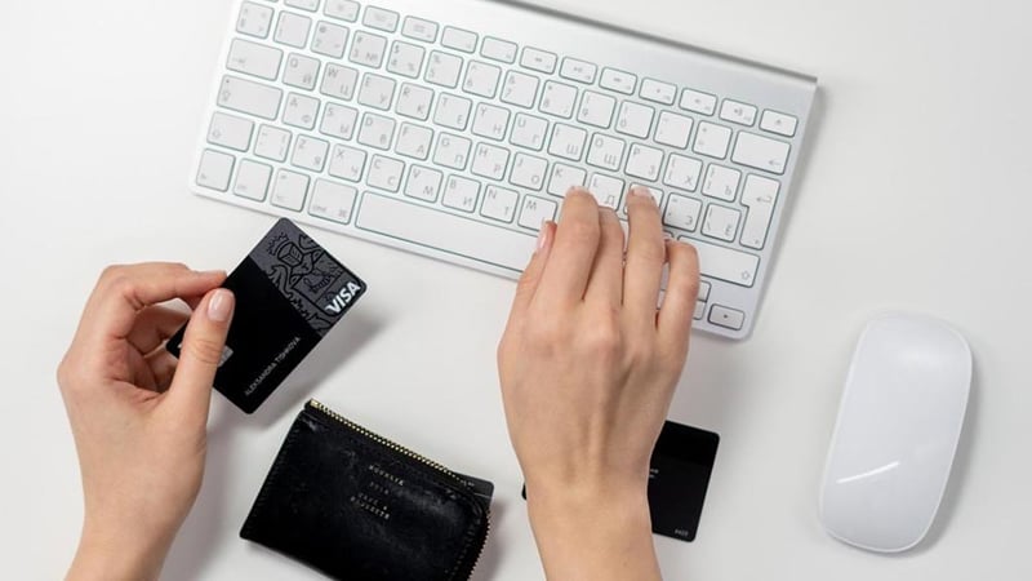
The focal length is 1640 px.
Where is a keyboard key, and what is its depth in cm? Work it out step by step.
Position in the image: (445, 233)
Edge pixels: (361, 211), (530, 254)
Apparent size = √((530 - 361)² + (254 - 211)²) = 174 px
Actual size ≈ 8.3 cm
Distance = focal length × actual size / apparent size = 1640 × 8.3 / 174 = 78.2 cm
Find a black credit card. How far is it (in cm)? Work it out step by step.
Position in the image: (277, 311)
Edge pixels: (228, 399), (319, 247)
Apparent size = √((319 - 228)² + (399 - 247)²) = 177 px
Actual size ≈ 8.4 cm
Distance = focal length × actual size / apparent size = 1640 × 8.4 / 177 = 77.8 cm
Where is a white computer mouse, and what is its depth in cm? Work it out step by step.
Position in the image: (895, 433)
Edge pixels: (867, 549), (924, 316)
Apparent size = √((924 - 867)² + (549 - 316)²) = 240 px
Actual size ≈ 11.2 cm
Distance = focal length × actual size / apparent size = 1640 × 11.2 / 240 = 76.5 cm
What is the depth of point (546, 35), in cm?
77.9
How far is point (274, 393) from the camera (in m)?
0.805
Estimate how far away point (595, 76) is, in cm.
77.8
